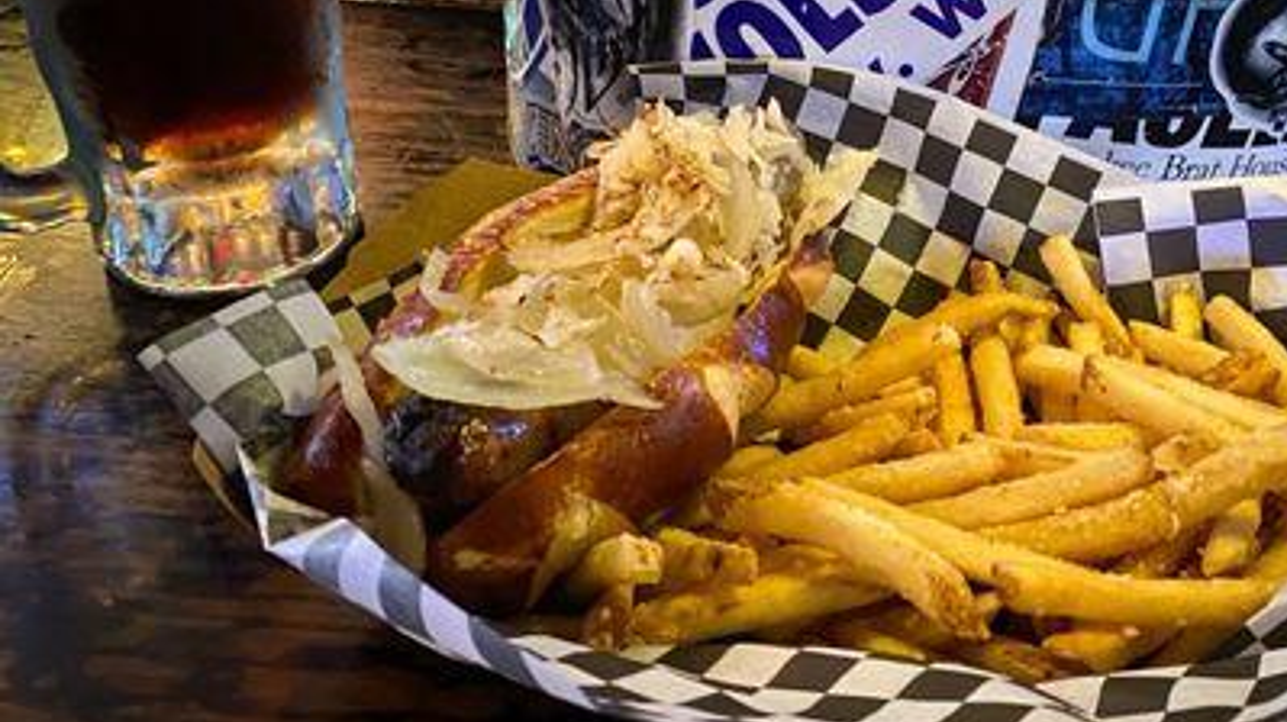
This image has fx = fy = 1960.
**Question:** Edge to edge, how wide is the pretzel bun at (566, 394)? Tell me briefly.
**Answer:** A gripper closing on the pretzel bun at (566, 394) needs an opening of about 8.4 cm.

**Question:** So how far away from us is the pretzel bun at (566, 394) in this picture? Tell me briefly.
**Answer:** The z-distance from the camera to the pretzel bun at (566, 394) is 47.5 cm.

